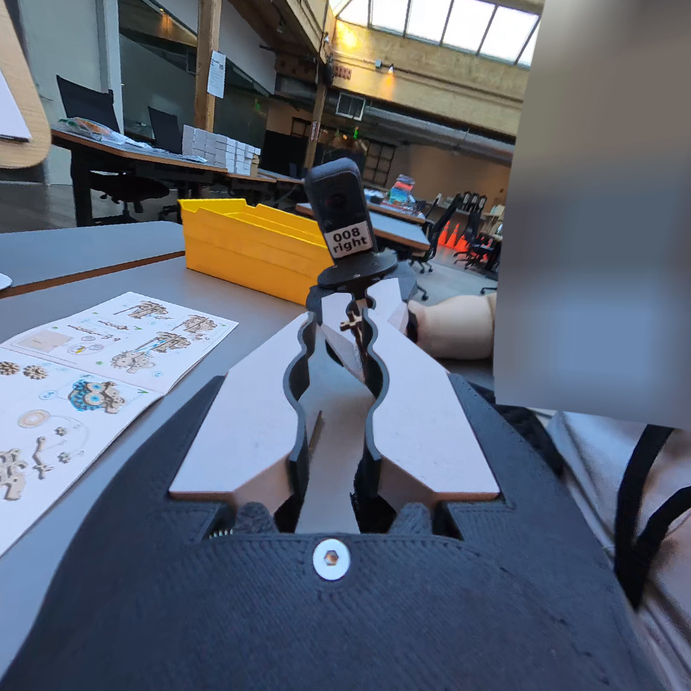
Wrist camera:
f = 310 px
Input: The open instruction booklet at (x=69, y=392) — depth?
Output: 22.5 centimeters
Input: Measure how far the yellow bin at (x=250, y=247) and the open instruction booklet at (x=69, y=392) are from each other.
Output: 30.5 centimeters
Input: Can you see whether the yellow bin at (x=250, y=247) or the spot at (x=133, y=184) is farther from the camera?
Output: the spot at (x=133, y=184)
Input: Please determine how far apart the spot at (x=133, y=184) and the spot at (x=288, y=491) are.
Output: 308.2 centimeters
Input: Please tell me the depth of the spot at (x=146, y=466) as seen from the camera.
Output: 6.9 centimeters
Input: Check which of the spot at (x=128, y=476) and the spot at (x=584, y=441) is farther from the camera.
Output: the spot at (x=584, y=441)
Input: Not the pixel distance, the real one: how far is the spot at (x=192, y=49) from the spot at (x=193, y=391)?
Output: 700.1 centimeters
